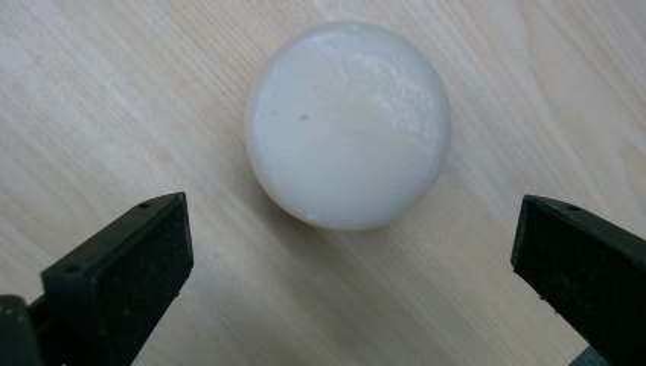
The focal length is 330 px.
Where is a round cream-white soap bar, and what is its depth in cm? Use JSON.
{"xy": [348, 133], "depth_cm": 9.8}
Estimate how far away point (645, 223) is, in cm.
14.8
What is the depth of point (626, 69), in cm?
14.3
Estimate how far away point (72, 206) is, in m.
0.128
